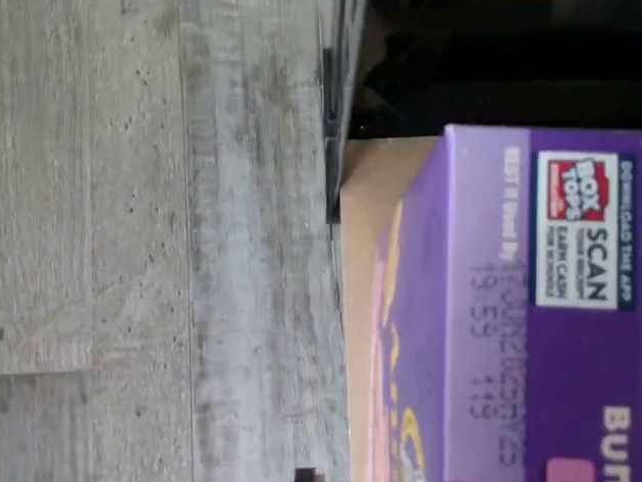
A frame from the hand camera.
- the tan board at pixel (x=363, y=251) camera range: 30 cm
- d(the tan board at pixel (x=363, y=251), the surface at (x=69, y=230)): 19 cm
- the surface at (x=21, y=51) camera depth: 38 cm
